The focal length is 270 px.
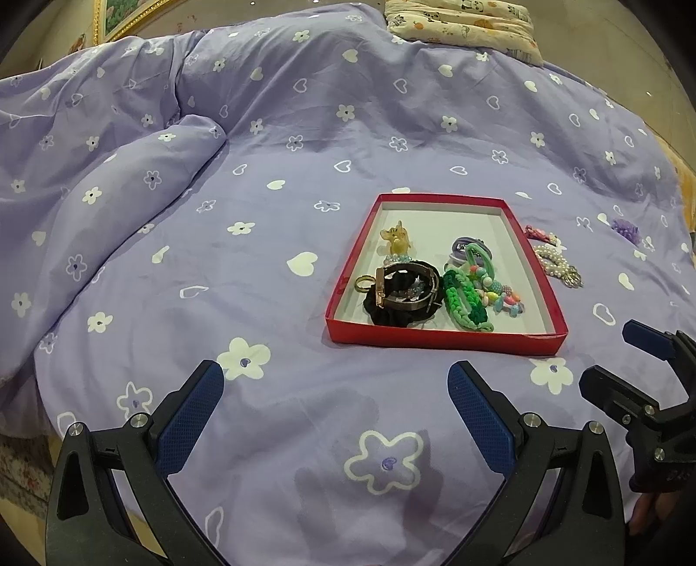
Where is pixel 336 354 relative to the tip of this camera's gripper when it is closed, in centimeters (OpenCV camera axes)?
(0.1, 2.1, 8.4)

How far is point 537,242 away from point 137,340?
53.7 centimetres

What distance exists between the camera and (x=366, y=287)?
0.945ft

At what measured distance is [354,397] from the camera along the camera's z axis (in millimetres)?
156

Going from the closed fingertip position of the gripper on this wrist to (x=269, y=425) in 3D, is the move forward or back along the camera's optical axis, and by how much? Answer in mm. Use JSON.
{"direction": "forward", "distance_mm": 24}

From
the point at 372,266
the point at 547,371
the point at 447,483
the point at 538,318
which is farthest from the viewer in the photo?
the point at 372,266

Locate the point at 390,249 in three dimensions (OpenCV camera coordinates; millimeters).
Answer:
(68, -46, 325)

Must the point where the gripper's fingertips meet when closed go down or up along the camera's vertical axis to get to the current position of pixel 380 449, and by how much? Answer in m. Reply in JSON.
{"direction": "down", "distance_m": 0.054}

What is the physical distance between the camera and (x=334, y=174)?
50.7cm

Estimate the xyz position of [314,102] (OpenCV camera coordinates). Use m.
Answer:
(-0.050, -0.432, 0.523)

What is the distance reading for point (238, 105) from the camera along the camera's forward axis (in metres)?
0.571

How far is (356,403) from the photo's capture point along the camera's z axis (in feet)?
0.499

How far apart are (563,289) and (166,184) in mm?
722

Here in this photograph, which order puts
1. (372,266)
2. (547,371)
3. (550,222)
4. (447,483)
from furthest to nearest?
(550,222)
(372,266)
(547,371)
(447,483)

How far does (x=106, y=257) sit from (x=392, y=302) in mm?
489

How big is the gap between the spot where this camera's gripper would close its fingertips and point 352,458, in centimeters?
6.0

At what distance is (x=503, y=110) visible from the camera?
1.504 feet

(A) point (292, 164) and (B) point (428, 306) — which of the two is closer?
(B) point (428, 306)

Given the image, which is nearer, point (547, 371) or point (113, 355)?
point (547, 371)

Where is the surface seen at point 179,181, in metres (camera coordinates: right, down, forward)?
(-0.359, -0.242, 0.508)

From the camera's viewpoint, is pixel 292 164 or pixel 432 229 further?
pixel 292 164

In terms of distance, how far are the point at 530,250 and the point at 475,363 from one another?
0.179 metres

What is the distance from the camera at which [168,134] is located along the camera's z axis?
0.485 m

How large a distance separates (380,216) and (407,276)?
0.180 m

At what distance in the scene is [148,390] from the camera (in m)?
0.194

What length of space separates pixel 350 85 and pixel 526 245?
509 millimetres

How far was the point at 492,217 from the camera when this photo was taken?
1.221 ft
